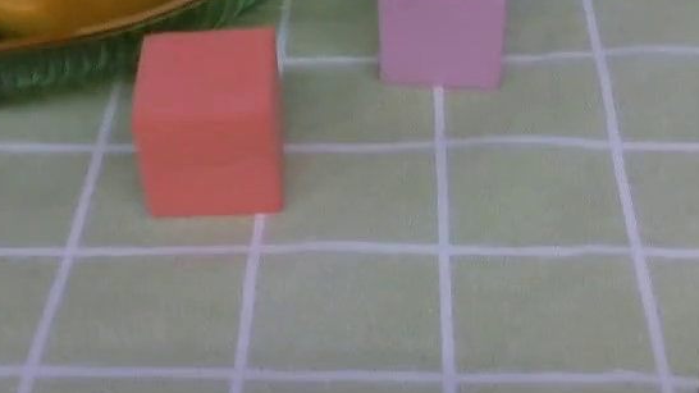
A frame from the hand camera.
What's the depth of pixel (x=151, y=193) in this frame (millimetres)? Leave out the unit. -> 294
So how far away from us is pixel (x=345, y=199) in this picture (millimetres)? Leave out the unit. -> 303
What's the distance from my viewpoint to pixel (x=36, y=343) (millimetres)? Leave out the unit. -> 274
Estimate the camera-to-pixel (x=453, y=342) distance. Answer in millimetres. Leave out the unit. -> 268
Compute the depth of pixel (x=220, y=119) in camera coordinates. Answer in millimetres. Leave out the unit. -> 276
